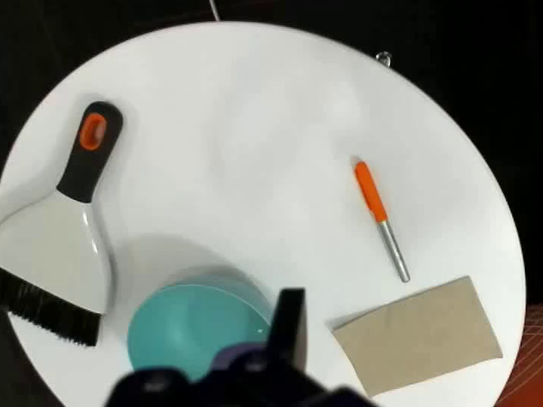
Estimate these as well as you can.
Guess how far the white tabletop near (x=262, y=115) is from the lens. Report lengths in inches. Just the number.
21.3
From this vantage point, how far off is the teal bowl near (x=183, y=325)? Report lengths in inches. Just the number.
25.2
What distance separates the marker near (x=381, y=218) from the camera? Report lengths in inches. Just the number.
22.5
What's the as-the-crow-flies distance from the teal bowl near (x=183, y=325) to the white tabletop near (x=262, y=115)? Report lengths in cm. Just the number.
26.4
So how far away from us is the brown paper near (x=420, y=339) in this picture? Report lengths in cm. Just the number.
63.6
